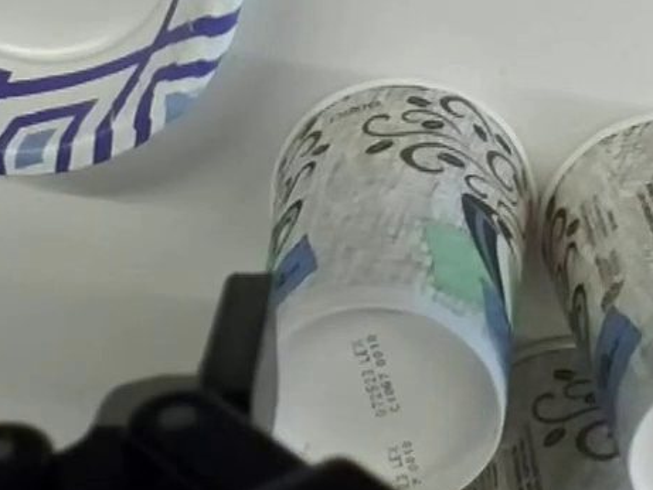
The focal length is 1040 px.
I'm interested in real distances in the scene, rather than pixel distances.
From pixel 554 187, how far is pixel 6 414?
0.23 m

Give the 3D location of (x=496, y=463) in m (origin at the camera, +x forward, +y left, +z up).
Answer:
(0.330, -0.054, -0.069)

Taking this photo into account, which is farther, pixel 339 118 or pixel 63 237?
pixel 63 237

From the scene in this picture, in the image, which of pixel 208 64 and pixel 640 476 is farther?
pixel 208 64

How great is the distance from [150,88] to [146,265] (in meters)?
0.09

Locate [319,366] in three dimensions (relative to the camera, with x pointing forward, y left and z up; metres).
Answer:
(0.229, 0.001, -0.026)

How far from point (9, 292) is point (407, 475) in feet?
0.64

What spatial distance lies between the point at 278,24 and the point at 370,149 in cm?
6.0

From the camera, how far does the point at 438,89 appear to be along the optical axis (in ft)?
1.05

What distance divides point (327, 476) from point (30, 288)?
0.30 metres

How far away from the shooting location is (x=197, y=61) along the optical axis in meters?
0.28

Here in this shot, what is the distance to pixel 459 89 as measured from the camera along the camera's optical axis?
321mm

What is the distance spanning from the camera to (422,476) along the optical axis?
0.789 ft

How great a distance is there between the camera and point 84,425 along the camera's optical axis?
0.41 metres

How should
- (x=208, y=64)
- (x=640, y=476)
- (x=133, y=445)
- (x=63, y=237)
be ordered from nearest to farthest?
(x=133, y=445) < (x=640, y=476) < (x=208, y=64) < (x=63, y=237)

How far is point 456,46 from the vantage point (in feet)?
1.03

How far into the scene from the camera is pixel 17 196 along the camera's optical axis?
360 millimetres

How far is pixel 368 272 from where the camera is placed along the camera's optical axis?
231 mm

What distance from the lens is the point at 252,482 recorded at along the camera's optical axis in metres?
0.10

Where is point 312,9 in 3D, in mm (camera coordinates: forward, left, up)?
(314, 4, 72)

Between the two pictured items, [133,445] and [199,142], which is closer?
[133,445]

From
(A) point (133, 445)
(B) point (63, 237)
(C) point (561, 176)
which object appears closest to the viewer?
(A) point (133, 445)

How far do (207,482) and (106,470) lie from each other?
1.6 centimetres
